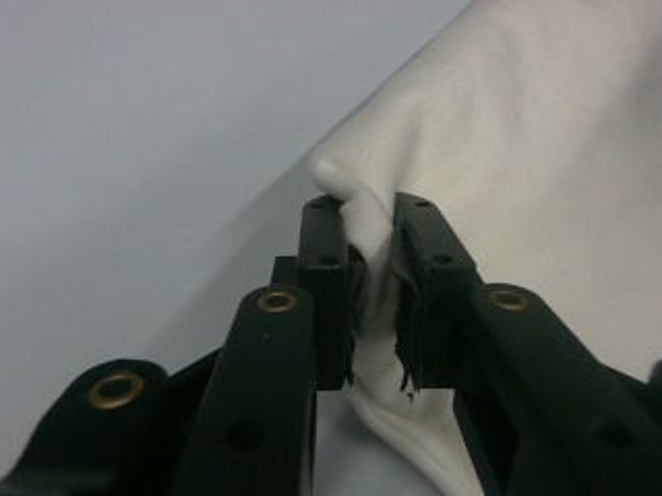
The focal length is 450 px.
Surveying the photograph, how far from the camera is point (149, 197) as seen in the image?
0.12 m

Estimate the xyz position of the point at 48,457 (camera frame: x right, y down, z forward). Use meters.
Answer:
(-0.032, 0.024, 0.051)

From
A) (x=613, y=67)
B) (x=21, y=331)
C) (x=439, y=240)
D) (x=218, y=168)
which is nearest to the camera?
(x=439, y=240)

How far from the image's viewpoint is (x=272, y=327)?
0.223 feet

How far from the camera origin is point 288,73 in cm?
14.6

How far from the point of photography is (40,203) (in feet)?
0.39

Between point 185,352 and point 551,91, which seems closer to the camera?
point 185,352

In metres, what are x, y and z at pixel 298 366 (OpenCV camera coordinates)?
(-0.004, 0.016, 0.060)

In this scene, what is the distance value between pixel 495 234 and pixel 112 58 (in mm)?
127

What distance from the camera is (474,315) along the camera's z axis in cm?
7.1

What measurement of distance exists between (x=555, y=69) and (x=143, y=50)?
0.14 meters

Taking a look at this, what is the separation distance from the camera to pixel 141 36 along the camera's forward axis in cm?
14.3

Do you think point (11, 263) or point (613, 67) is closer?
point (11, 263)

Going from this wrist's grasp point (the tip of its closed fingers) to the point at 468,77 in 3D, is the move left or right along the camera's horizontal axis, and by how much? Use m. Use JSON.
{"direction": "right", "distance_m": 0.034}

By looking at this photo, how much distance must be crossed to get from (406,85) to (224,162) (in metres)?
0.06

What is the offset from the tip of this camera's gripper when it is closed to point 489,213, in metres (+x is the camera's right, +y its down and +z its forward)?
(0.038, -0.005, 0.016)

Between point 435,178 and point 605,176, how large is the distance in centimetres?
6.4

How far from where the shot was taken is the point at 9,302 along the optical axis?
10.9 centimetres

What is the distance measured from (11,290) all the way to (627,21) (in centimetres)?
22.4

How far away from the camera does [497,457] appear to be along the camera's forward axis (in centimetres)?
6.6

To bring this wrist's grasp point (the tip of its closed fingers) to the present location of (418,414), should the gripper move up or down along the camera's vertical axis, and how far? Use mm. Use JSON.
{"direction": "down", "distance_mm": 41}

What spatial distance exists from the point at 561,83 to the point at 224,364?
149mm

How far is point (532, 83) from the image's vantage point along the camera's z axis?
147 millimetres

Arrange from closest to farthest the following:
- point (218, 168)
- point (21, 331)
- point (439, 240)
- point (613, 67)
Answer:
point (439, 240) < point (21, 331) < point (218, 168) < point (613, 67)

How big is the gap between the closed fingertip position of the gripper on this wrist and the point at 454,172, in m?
0.04

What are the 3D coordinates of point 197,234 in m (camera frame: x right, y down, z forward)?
(-0.036, -0.004, 0.123)

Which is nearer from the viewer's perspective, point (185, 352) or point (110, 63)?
point (185, 352)
